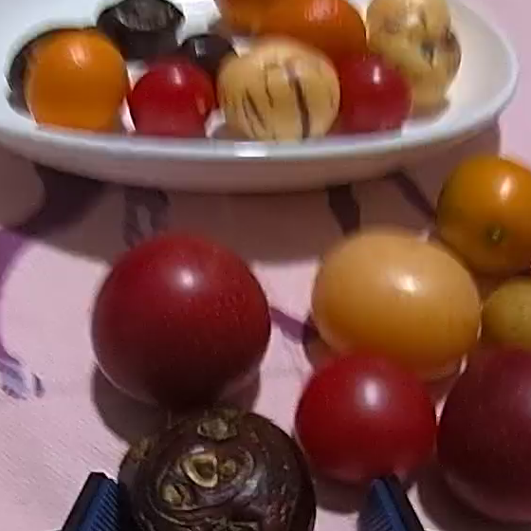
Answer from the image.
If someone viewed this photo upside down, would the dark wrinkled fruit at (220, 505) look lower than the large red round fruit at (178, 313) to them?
no

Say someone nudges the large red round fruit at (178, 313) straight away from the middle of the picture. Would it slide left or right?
left

